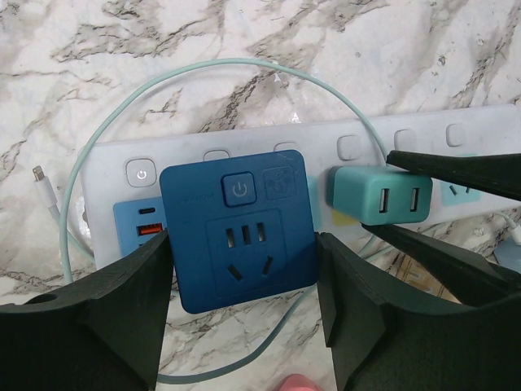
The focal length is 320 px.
Q1. How much does the wrist need to advance for the fingertips to be even with the plug seen at (378, 195)?
A1. Approx. 2.0 cm

Q2. Where's the plug seen at (378, 195) relative to the claw, left or right?
A2. Right

Q3. I want to know how far the dark blue adapter block seen at (238, 212) is from the camera.
A3. Approx. 12.6 cm

Q4. How much do the fingers need to go left or right to get in line with the dark blue adapter block seen at (238, 212)?
A4. Left 0.3 cm

